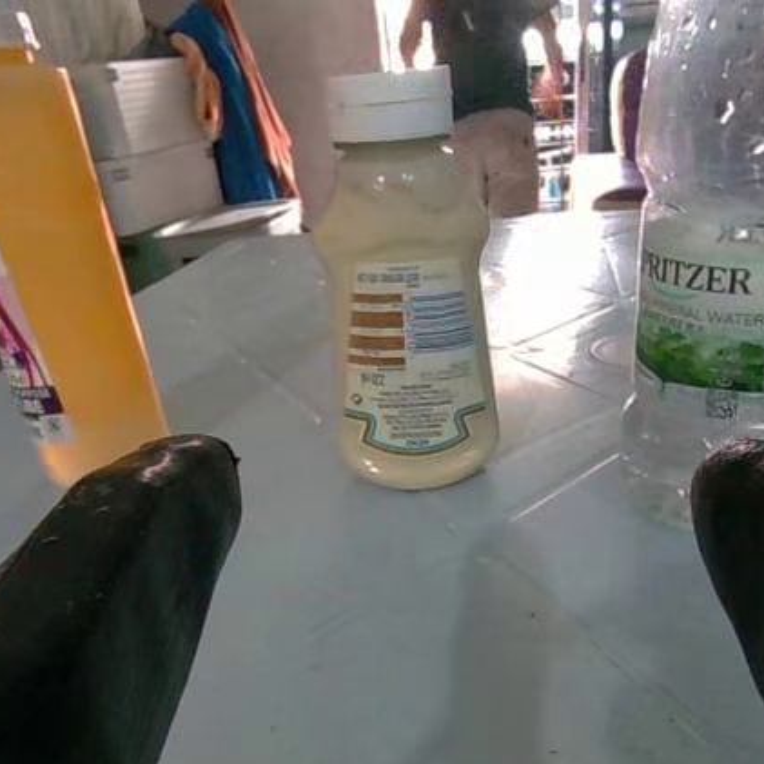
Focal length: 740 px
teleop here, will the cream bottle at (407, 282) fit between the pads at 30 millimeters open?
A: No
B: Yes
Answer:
A
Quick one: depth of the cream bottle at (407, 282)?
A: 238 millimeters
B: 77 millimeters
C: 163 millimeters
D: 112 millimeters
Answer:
A
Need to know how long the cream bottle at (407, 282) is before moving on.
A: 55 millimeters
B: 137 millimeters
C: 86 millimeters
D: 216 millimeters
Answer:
B
